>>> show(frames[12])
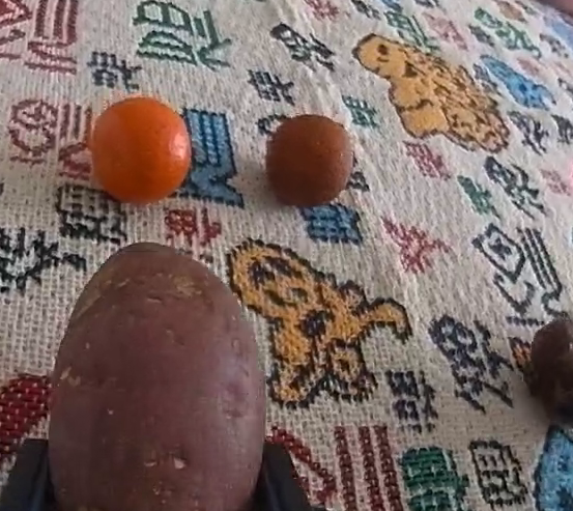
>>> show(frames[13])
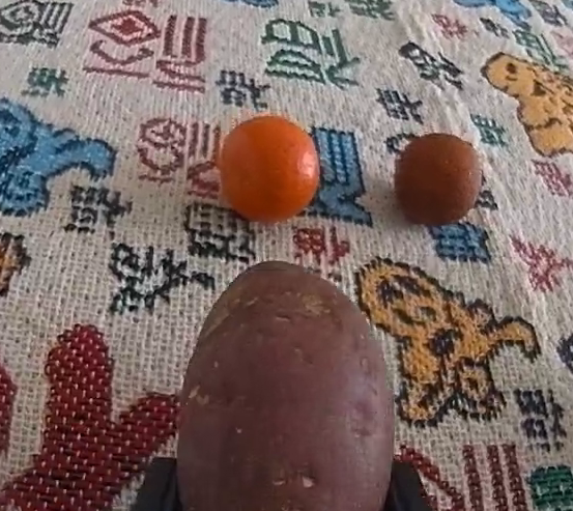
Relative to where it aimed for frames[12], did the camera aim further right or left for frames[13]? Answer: Left
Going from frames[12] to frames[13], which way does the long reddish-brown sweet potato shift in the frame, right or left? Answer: Right
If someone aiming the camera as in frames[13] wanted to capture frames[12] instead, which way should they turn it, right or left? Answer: Right
